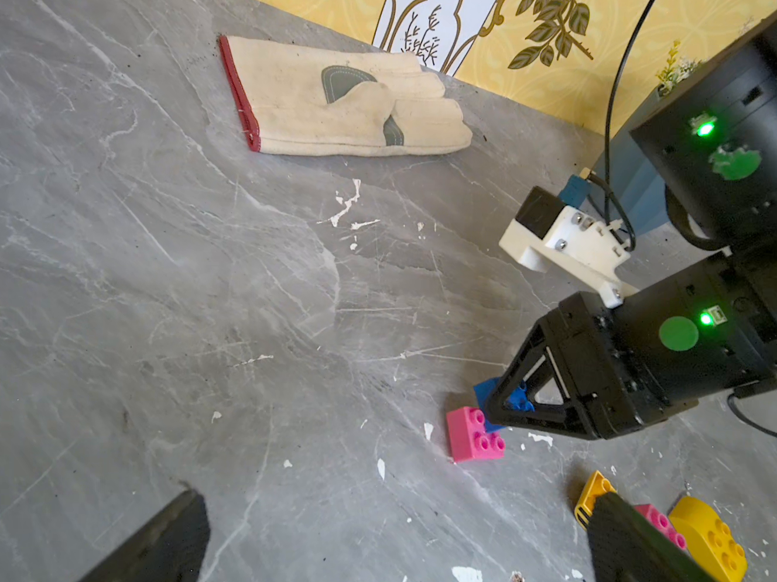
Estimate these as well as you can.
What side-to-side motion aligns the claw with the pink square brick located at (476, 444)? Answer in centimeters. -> 5.7 to the right
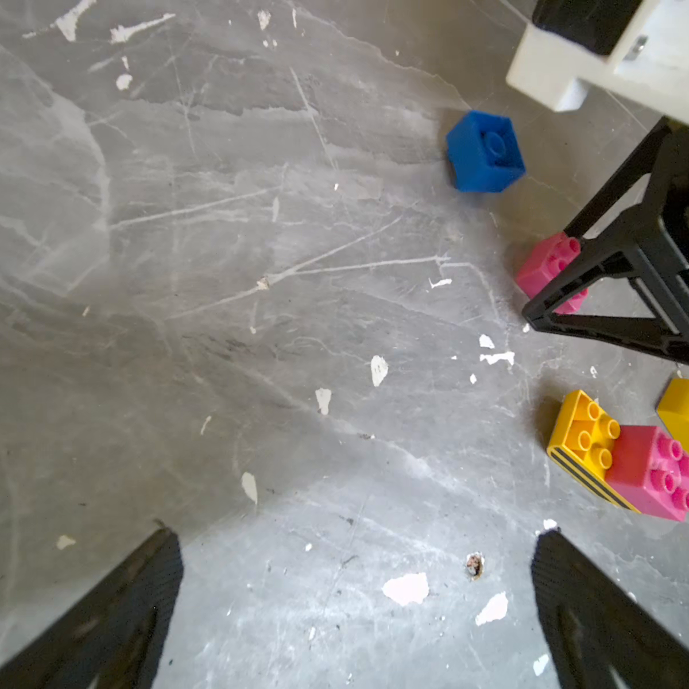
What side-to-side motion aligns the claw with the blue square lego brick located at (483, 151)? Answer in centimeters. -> 6.8 to the right
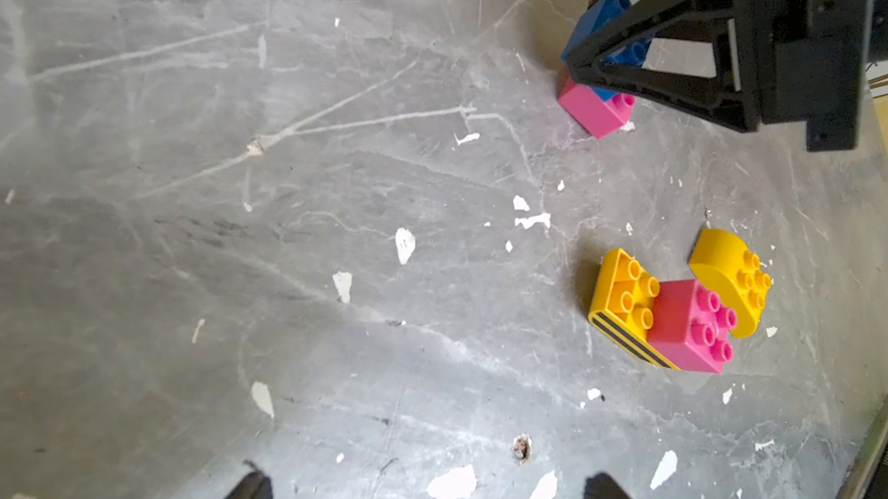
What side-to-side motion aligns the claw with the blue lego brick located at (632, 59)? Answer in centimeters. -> 9.3 to the right
